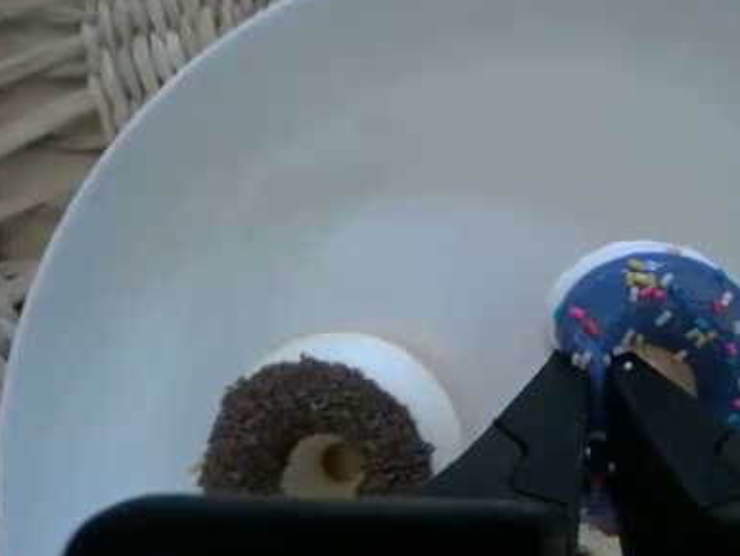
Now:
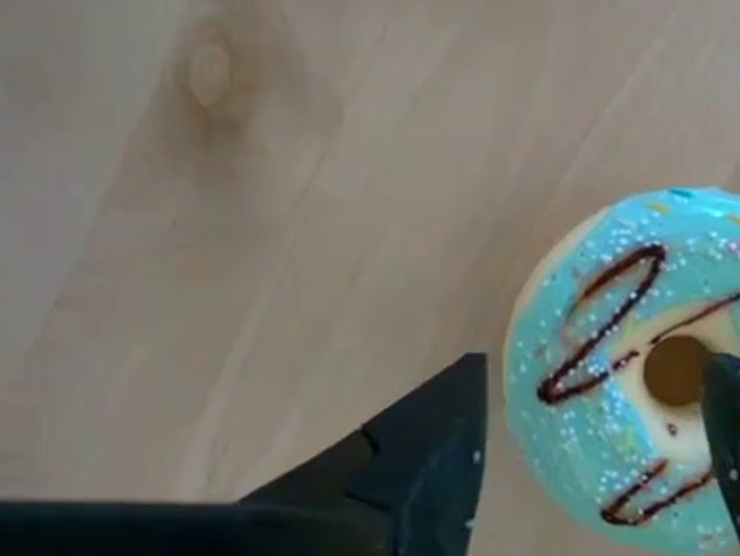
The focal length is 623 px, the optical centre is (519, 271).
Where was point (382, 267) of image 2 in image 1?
out of view
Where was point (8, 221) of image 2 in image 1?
out of view
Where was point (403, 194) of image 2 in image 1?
out of view
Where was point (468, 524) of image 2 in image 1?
on the gripper
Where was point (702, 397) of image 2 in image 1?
on the gripper
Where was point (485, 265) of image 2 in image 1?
out of view
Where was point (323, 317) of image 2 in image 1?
out of view
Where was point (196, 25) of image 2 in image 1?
out of view
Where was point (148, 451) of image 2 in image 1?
out of view
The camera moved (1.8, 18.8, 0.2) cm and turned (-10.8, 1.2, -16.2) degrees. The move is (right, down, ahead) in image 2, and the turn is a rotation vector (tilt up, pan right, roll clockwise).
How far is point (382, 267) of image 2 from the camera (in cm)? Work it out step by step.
In image 1: out of view, so can't triangulate
Depth by eye ≈ 16.4 cm
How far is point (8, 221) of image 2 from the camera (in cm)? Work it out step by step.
In image 1: out of view, so can't triangulate
Depth by eye ≈ 16.5 cm
